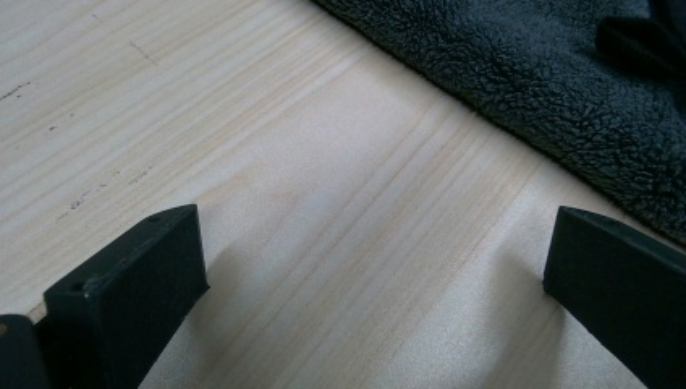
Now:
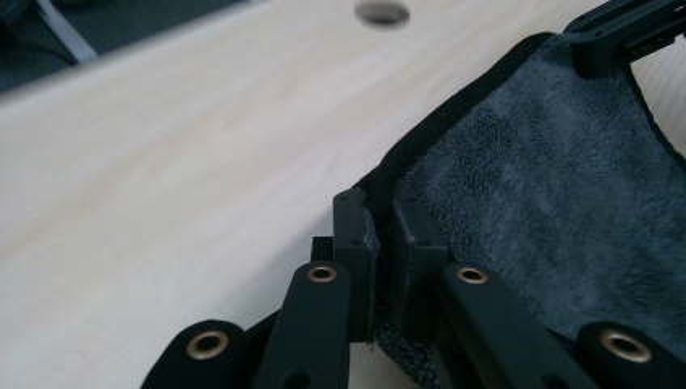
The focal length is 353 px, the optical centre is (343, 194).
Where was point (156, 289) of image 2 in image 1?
out of view
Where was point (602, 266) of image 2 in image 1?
out of view
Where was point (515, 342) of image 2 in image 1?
on the gripper
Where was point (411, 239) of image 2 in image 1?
on the gripper
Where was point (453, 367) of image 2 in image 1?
on the gripper
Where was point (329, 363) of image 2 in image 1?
on the gripper
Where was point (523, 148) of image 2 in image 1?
out of view
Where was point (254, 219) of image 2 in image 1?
out of view
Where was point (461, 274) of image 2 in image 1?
on the gripper
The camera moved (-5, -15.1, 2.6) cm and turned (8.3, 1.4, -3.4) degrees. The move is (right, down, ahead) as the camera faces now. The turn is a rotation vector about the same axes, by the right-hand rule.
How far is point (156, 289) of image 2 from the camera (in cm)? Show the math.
In image 1: out of view, so can't triangulate
Depth by eye ~ 16.0 cm
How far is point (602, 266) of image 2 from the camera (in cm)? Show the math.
In image 1: out of view, so can't triangulate
Depth by eye ~ 16.9 cm
